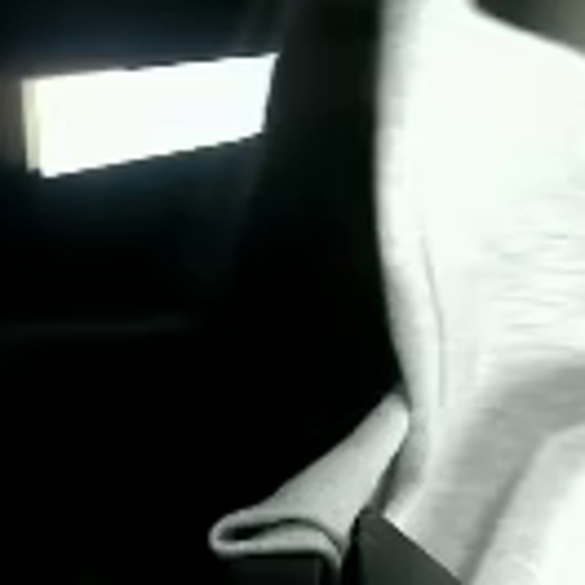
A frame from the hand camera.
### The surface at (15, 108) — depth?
16.2cm

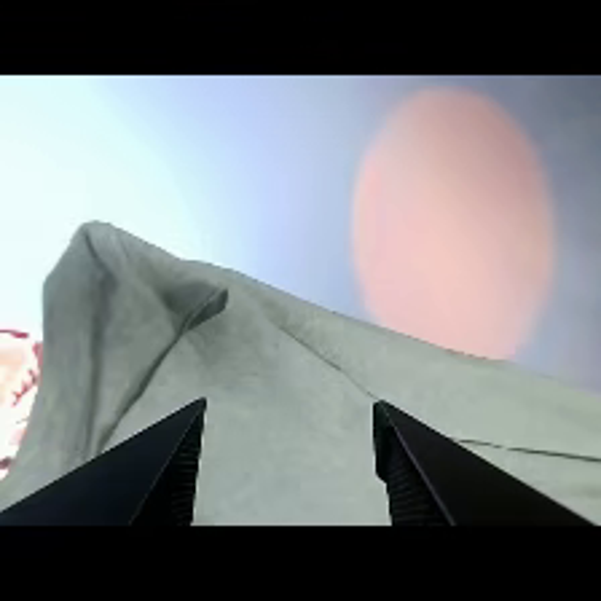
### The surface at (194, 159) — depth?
38.4cm

